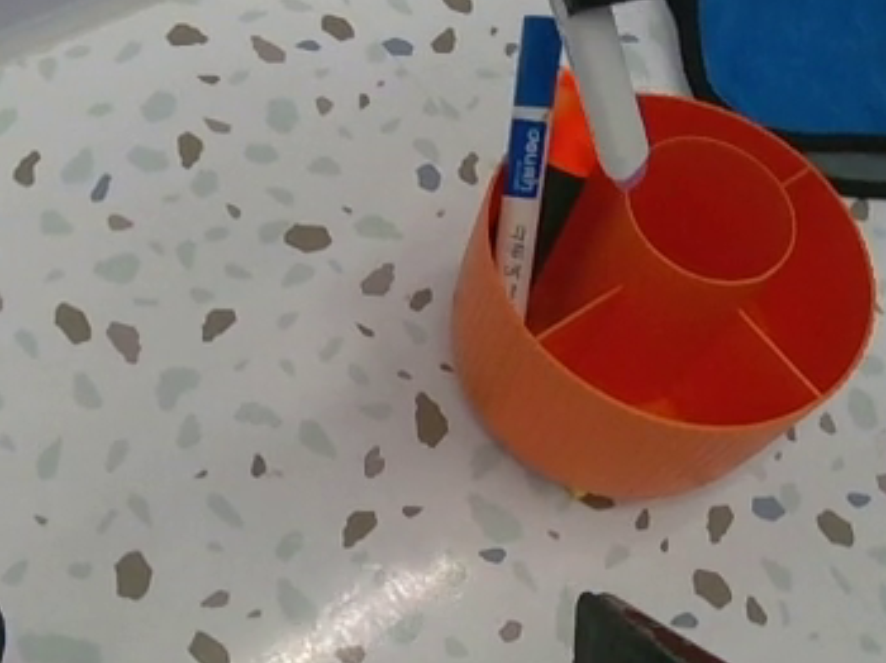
To bring the tool in line with the white pen at (606, 112), nudge it right.
Ignoring sideways offset, the white pen at (606, 112) is ahead of the fingertips along the approach axis by 0.144 metres.
The lateral shift required before the jaws line up with the blue-capped marker is 0.080 metres right.
Depth-wise, along the approach, the blue-capped marker lies in front of the fingers by 0.254 metres.
